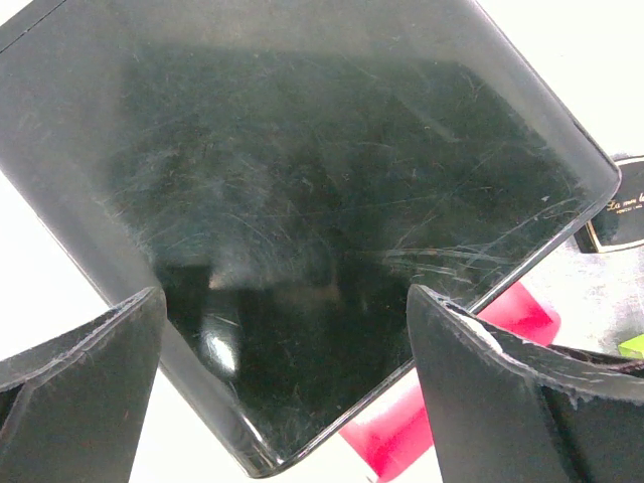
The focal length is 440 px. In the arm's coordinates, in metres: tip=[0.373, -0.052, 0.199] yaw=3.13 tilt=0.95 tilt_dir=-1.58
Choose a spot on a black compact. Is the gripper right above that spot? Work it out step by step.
Black compact: at (627, 203)
Where the gripper would land: (284, 297)
Error right in the image ≈ 0.251 m
Error up in the image ≈ 0.059 m
Image right, in the arm's axes = (cos(yaw), sin(yaw)) = (cos(3.13), sin(3.13)) = (-1.000, 0.012)
Image up, in the arm's axes = (-sin(yaw), cos(yaw)) = (-0.012, -1.000)
Move = error right × image right + error up × image up = 0.251 × (-1.000, 0.012) + 0.059 × (-0.012, -1.000) = (-0.252, -0.056) m
Target = tip + move = (0.373, -0.052) + (-0.252, -0.056) = (0.121, -0.108) m
Length of the move = √((-0.252)² + (-0.056)²) = 0.258 m
Lined up (within 0.02 m)? 0.258 ≥ 0.02, so no
